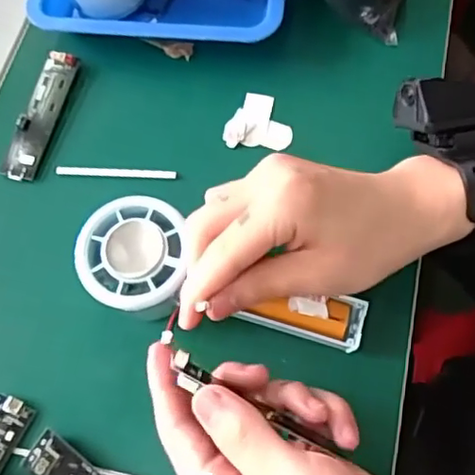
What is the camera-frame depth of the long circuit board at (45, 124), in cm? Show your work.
Edge pixels: (65, 52), (14, 181)
Physical size across the view ≈ 9.2 cm
Size in the image = √((65 − 14)² + (181 − 52)²) = 139 px
Focal length ≈ 580 px
Depth = focal length × physical size / size in the image = 580 × 9.2 / 139 = 38.4 cm
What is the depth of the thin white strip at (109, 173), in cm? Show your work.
Edge pixels: (55, 170), (177, 175)
Physical size across the view ≈ 7.8 cm
Size in the image = √((177 − 55)² + (175 − 170)²) = 122 px
Depth = focal length × physical size / size in the image = 580 × 7.8 / 122 = 37.1 cm
